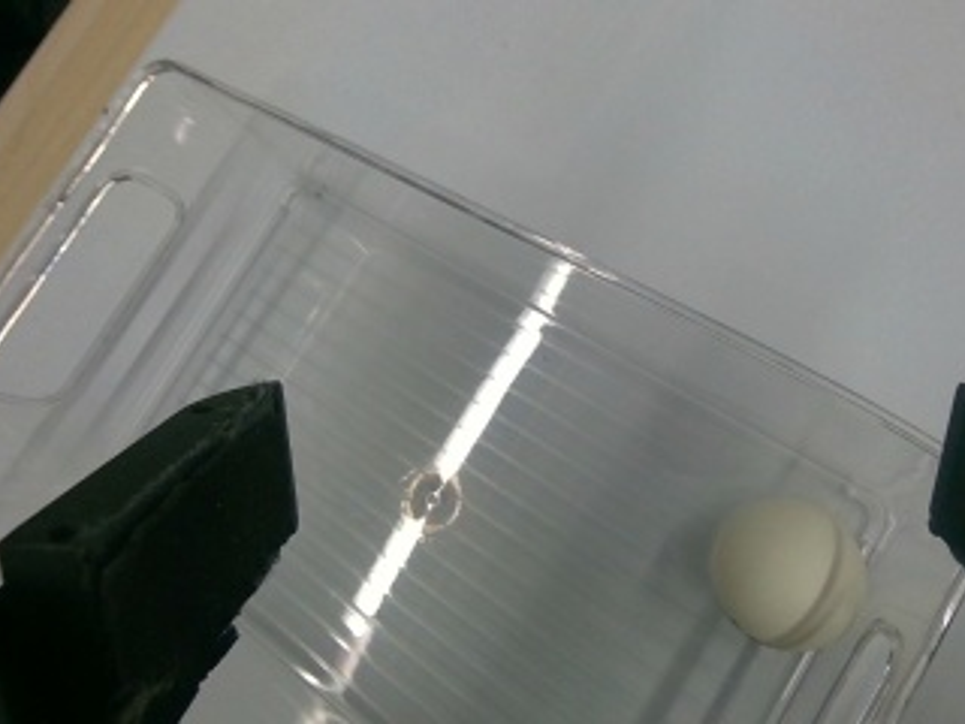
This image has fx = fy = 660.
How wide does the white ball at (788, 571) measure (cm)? 4.0 cm or so.
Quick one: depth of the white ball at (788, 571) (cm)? About 16.6 cm from the camera.
